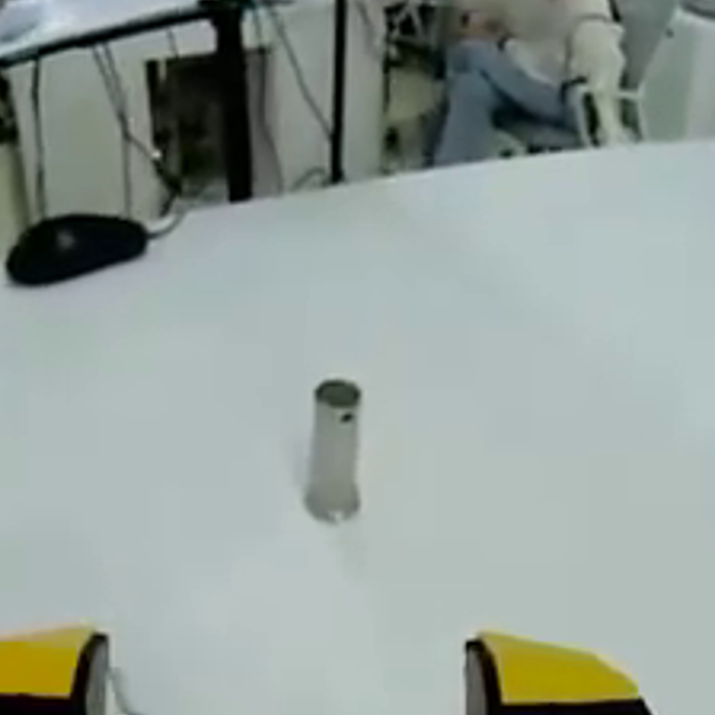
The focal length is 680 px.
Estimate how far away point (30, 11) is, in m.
0.669
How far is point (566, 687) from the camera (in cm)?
7.9
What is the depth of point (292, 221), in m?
0.548
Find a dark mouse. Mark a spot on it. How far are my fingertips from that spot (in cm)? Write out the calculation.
Where the fingertips would meet: pixel (285, 655), depth ≈ 12.5 cm
Dark mouse: pixel (62, 247), depth ≈ 47.4 cm
Ahead = object depth - fingertip depth = 47.4 - 12.5 = 34.9 cm
Right of the fingertips ≈ -15.2 cm
Down from the fingertips ≈ -13.4 cm
Straight-line distance = sqrt(ahead^2 + right^2 + down^2) = sqrt(34.9^2 + (-15.2)^2 + (-13.4)^2) = 40.4 cm
